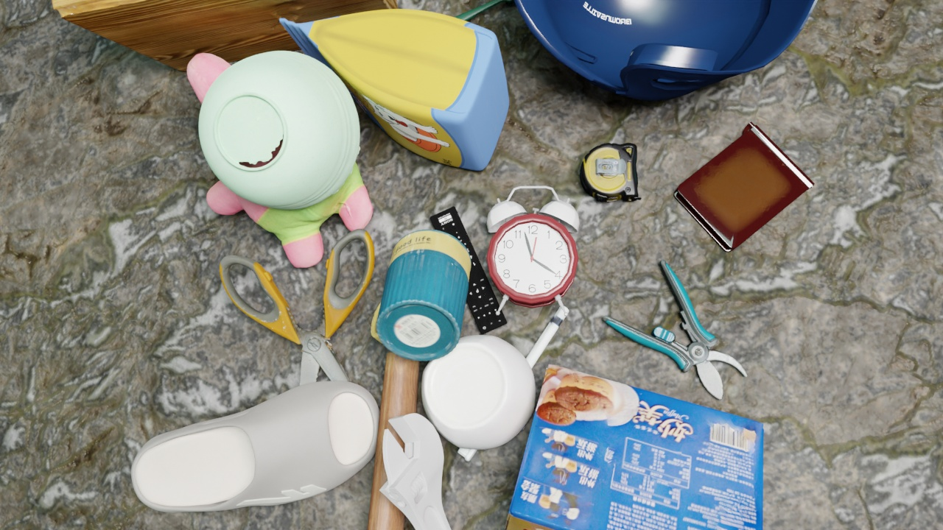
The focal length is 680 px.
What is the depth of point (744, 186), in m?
0.693
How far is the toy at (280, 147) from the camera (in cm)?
70.3
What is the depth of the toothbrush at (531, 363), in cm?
69.3
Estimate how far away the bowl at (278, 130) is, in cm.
61.4
